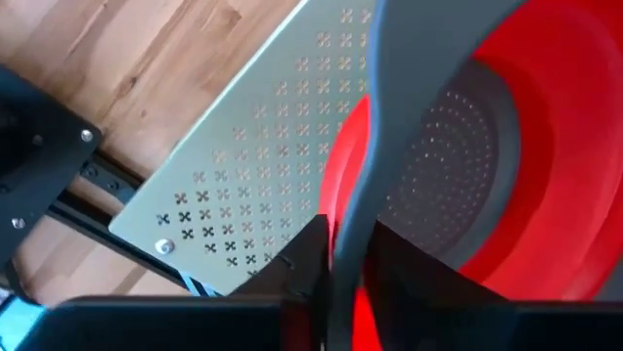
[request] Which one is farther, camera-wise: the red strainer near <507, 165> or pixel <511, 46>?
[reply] red strainer near <507, 165>
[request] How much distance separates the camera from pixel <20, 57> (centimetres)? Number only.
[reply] 26.1
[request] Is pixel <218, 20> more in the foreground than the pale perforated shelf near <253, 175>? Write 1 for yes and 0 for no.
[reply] 0
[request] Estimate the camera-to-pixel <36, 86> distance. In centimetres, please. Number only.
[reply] 27.0
